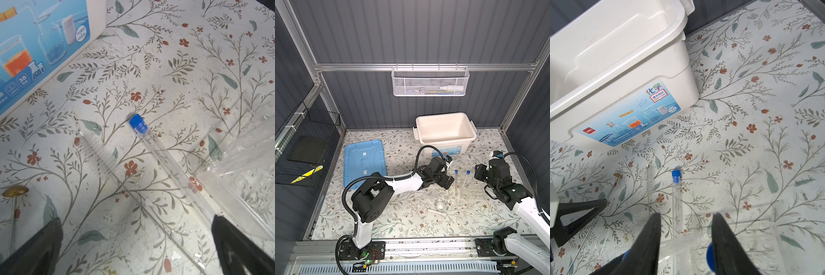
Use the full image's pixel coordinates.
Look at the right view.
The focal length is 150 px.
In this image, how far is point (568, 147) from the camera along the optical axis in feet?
1.460

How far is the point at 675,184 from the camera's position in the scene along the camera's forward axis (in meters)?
0.291

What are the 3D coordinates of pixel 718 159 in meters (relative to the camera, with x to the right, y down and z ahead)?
(0.055, 0.036, 0.283)

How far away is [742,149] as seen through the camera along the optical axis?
27.5cm

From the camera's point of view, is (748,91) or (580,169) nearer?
(748,91)

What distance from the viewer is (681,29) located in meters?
0.188

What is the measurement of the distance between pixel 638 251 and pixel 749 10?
516 mm

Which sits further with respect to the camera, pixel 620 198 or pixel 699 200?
pixel 620 198

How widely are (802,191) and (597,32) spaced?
0.487 m

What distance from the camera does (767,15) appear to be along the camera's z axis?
368mm

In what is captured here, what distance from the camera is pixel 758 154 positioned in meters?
0.261

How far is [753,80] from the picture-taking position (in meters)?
0.317

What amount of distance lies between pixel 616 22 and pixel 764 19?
1.136 ft

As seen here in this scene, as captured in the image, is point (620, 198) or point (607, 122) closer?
point (607, 122)

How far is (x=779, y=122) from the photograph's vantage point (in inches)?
10.59

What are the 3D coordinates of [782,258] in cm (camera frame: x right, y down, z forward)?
(12.4, 14.8, 20.5)

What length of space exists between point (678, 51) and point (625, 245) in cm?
32.4
